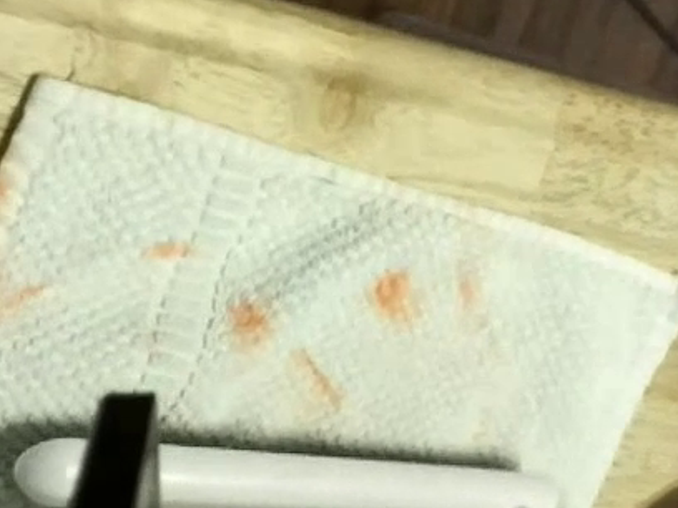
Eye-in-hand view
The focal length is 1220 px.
### What depth would a depth sensor at the camera report for the handle at (336, 485)?
15.5 inches

### What's the depth of the surface at (532, 349) in this frame?
16.9 inches

### The surface at (105, 319) is how far from the camera?
13.6 inches

### Find the distance between the surface at (672, 301) and the camera.
17.8 inches

### How far does the handle at (336, 485) sit from the surface at (153, 362)?
3.1 inches

### What depth does the camera see the surface at (218, 165) at?
13.6 inches

### depth of the surface at (153, 362)
13.9 inches

